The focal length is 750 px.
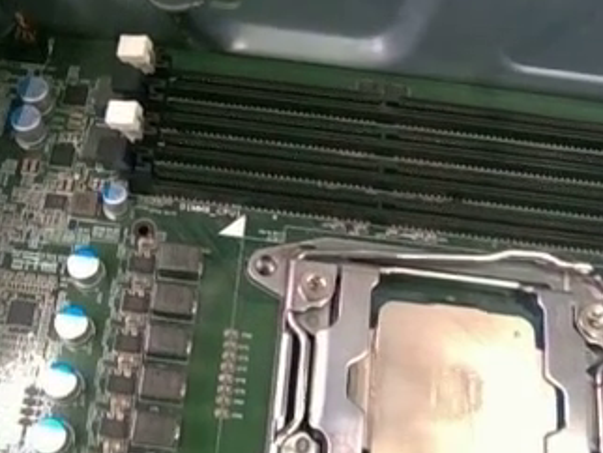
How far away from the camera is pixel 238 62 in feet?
0.690

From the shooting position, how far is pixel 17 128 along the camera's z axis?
7.35 inches

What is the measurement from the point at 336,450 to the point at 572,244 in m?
0.084

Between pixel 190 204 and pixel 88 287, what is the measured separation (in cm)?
3.4

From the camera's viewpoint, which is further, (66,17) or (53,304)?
(66,17)

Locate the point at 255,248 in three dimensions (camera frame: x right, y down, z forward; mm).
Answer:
(-12, 6, 191)

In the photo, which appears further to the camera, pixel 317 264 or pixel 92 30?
pixel 92 30

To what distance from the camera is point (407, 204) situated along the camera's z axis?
0.656 ft

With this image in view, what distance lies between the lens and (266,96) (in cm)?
20.5

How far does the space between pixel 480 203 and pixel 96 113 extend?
0.106 m

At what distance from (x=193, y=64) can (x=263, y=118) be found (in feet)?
0.086

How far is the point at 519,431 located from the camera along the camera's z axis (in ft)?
0.579

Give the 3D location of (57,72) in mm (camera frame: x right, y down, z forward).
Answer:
(-69, -44, 203)

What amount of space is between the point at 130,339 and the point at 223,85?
2.94 inches

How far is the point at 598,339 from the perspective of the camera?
0.621ft

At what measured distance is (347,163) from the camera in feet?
0.662

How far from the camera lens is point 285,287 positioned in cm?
18.5

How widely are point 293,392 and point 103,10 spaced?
114 mm

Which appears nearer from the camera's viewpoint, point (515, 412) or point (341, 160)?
point (515, 412)

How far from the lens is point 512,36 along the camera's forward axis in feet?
0.663

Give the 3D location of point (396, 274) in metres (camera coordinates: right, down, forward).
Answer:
(0.023, 0.012, 0.190)
